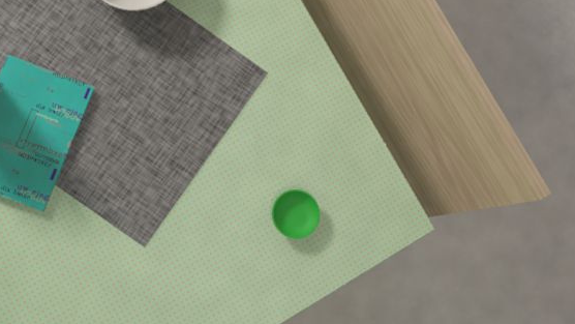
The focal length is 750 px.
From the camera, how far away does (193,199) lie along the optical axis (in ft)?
4.129

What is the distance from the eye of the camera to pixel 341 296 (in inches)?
76.68

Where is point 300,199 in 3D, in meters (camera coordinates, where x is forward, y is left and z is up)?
(1.286, -0.022, -0.063)

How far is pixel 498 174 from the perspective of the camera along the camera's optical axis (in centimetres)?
122.3

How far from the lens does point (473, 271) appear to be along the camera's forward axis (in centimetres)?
202.3

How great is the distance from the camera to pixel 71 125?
122.2cm

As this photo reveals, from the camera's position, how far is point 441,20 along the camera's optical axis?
1158 millimetres

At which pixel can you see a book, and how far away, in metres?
[25,133], 1.206 metres

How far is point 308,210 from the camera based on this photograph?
128.8cm

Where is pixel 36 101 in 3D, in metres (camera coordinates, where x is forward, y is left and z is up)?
(1.216, 0.414, 0.099)

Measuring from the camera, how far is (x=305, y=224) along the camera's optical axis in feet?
4.212

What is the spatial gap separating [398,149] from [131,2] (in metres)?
0.617
